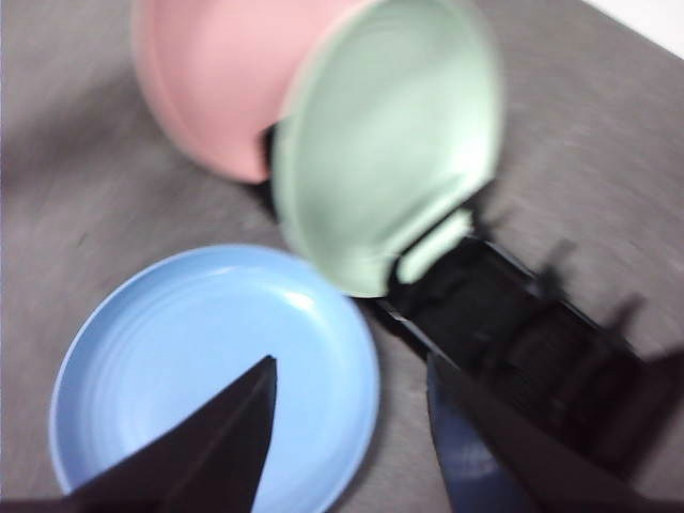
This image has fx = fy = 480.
how much further forward from fingertips to the green plate at (388, 139)
[cm]
Answer: Around 24.4 cm.
Distance of the pink plate at (217, 61) from the lens (cm)?
Answer: Around 34.6 cm.
how far is the pink plate at (217, 61) off the gripper centerline, left or right (cm)?
Answer: 9.5 cm left.
If we only count the gripper's forward direction, how far is the blue plate at (200, 315) from the fingertips (cm)?
Answer: Around 20.0 cm.
What side-to-side motion aligns the claw with the blue plate at (200, 315) (cm)?
Answer: 10.7 cm left.
what correction lines the end effector up with the green plate at (388, 139)? horizontal and vertical
[cm]
Answer: 2.7 cm right / 2.5 cm up.
To line the tool tip up with the pink plate at (217, 61), do you move up or down in the image?
Answer: Up.
